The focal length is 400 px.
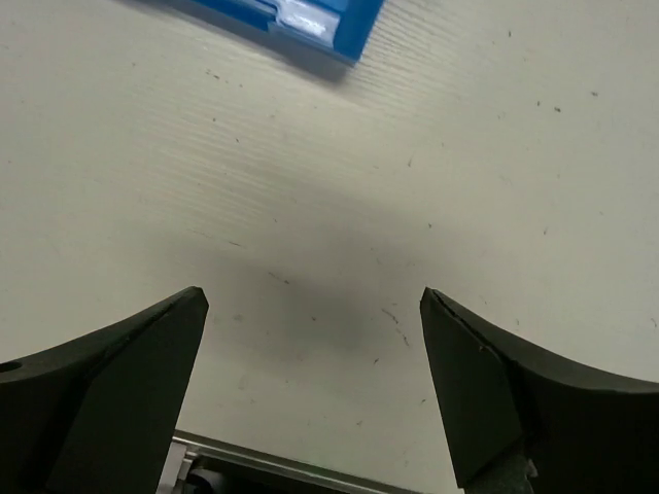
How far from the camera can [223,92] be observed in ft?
0.735

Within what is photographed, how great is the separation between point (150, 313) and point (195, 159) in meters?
0.143

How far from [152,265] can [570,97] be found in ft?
0.889

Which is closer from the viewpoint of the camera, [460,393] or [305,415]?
[460,393]

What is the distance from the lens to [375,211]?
0.249 metres

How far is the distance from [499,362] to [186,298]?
0.096 m

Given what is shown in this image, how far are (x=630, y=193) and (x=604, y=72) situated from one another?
0.251 ft

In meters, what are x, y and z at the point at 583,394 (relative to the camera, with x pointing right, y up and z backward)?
(0.036, -0.020, -0.057)

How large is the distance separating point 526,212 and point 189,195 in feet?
0.682

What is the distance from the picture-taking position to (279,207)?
24.6 centimetres

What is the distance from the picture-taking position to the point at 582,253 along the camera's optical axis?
0.261 m

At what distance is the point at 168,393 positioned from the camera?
0.117 m

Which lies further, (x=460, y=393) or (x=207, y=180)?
(x=207, y=180)

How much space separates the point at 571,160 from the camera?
241 millimetres

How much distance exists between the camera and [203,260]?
256 mm

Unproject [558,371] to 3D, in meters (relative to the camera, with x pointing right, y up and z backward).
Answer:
(0.044, -0.023, -0.077)

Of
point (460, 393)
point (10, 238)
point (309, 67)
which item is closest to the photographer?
point (460, 393)

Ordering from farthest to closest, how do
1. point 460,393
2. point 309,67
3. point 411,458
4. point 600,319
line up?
point 411,458, point 600,319, point 309,67, point 460,393

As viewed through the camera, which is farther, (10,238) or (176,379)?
(10,238)

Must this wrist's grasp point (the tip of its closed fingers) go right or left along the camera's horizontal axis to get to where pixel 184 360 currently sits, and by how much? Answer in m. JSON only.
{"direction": "left", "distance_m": 0.041}

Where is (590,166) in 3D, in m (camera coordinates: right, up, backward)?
(0.159, 0.053, -0.243)

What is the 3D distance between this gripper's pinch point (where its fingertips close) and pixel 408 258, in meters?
0.124

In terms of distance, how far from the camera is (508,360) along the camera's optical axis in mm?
84

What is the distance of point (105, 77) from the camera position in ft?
0.721

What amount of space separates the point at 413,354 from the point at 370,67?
188 millimetres

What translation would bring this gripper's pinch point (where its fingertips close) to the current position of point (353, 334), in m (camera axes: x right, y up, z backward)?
(0.023, -0.039, -0.127)

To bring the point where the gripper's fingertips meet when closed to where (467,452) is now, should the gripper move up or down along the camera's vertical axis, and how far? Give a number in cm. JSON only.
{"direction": "down", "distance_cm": 3.4}
